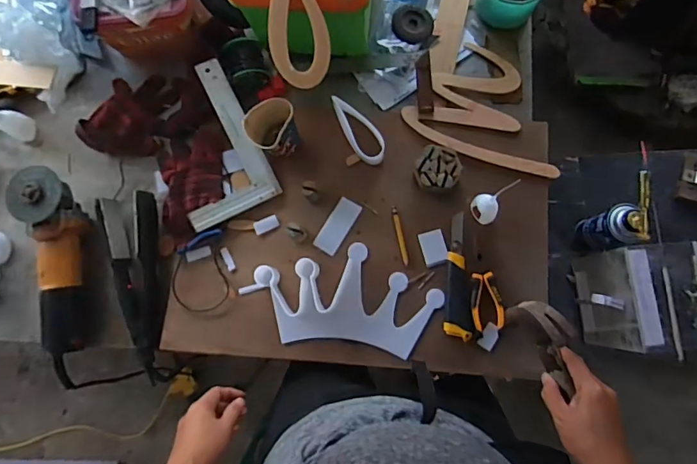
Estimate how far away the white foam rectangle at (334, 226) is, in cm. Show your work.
Edge pixels: (353, 201), (321, 251)
Physical span across the line of sight ≈ 9.7 cm
Apparent span = sqrt((353 - 321)^2 + (251 - 201)^2) = 59 px
Focal length ≈ 480 px
Depth = focal length * physical span / apparent span = 480 * 9.7 / 59 = 78.9 cm
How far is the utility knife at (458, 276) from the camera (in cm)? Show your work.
Edge pixels: (453, 216), (464, 341)
Physical span across the line of sight ≈ 19.7 cm
Apparent span = sqrt((464 - 453)^2 + (341 - 216)^2) = 125 px
Depth = focal length * physical span / apparent span = 480 * 19.7 / 125 = 75.6 cm
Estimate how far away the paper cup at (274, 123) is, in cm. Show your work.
Edge pixels: (273, 97), (273, 155)
Physical span across the line of sight ≈ 9.4 cm
Apparent span = 155 - 97 = 58 px
Depth = focal length * physical span / apparent span = 480 * 9.4 / 58 = 77.8 cm
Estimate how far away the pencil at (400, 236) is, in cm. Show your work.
Edge pixels: (393, 207), (407, 266)
Physical span across the line of sight ≈ 9.8 cm
Apparent span = sqrt((407 - 393)^2 + (266 - 207)^2) = 61 px
Depth = focal length * physical span / apparent span = 480 * 9.8 / 61 = 77.1 cm
